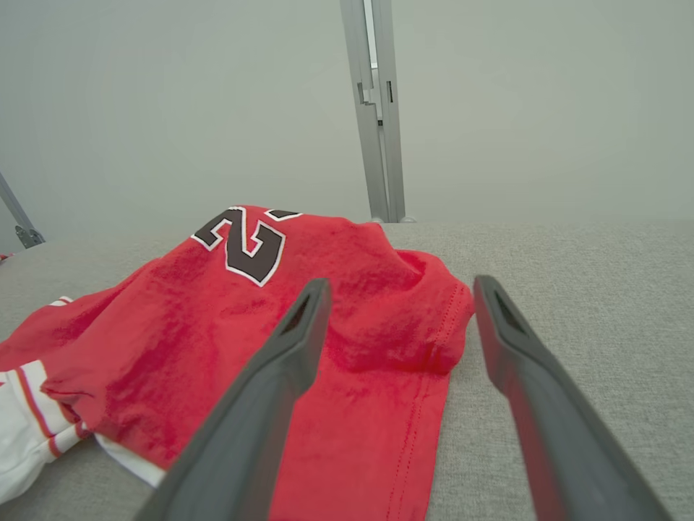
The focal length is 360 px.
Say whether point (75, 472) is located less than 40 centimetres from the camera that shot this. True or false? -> True.
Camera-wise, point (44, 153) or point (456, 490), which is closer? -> Point (456, 490).
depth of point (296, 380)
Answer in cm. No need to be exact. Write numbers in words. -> Eight centimetres.
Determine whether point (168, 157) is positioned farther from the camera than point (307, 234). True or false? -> True.
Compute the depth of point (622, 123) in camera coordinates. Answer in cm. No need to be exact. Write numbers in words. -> Fifty-five centimetres.
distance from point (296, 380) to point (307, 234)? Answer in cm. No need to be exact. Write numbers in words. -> Seventeen centimetres.
